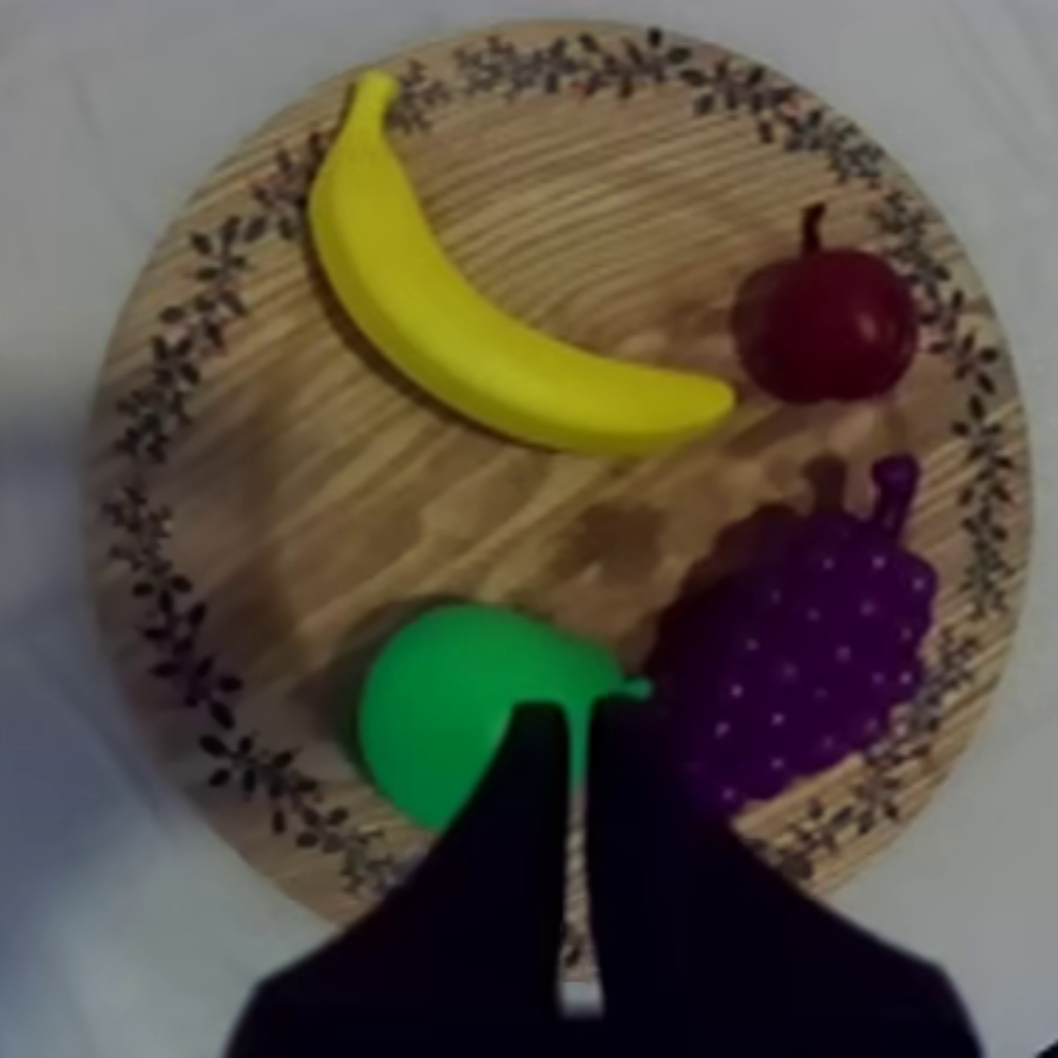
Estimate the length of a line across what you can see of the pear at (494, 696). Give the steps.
True size ~ 6.9 cm
Opposite edges: (409, 818), (545, 625)
Size in pixels = sqrt((545 - 409)**2 + (818 - 625)**2) = 236 px
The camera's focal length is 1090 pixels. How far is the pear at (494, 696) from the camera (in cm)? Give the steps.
Depth = focal length * true size / size in pixels = 1090 * 6.9 / 236 = 31.9 cm
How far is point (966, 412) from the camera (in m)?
0.391
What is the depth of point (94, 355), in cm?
32.9
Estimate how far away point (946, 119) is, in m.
0.395
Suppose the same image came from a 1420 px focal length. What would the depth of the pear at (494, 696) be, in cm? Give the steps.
Depth = focal length * true size / size in pixels = 1420 * 6.9 / 236 = 41.5 cm
